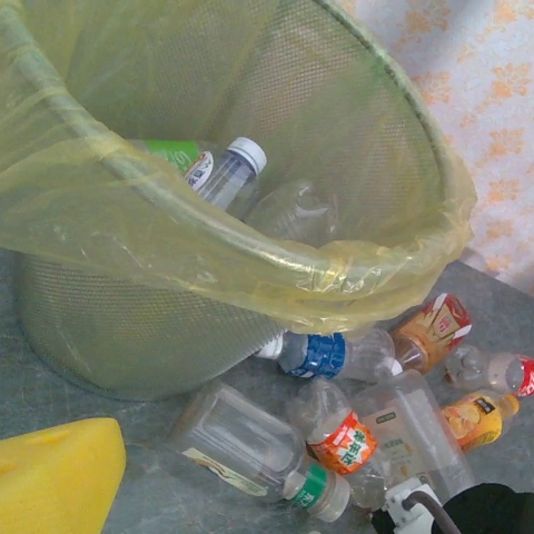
Tapping the white cap @ (244, 147) on its right side as the camera sees it: will that move the white cap @ (244, 147) away from the white-capped bottle @ (365, 358)?
Yes.
A guess about which side of the white-capped bottle @ (365, 358) the white cap @ (244, 147) is on turned out incorrect. Which side was guessed, right or left?
Right.
A scanner reads this picture one horizontal line at a time, beginning with the top line. Which of the white cap @ (244, 147) or the white-capped bottle @ (365, 358) does it reach first?
The white cap.
